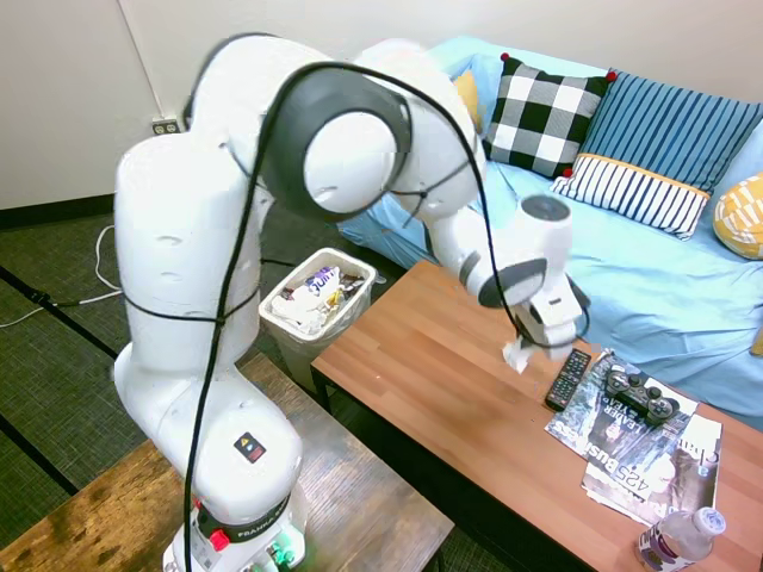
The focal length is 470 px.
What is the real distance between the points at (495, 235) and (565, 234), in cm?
9.8
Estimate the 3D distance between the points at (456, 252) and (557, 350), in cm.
24.3
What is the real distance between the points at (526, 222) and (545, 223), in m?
0.025
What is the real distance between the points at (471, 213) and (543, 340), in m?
0.246
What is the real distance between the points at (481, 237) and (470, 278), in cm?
5.9
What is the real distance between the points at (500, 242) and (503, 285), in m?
0.061
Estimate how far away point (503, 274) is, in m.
0.626
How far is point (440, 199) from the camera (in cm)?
46.2
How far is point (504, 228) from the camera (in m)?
0.649
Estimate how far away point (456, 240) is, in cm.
67.9
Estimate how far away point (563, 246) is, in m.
0.667
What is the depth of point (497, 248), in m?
0.639
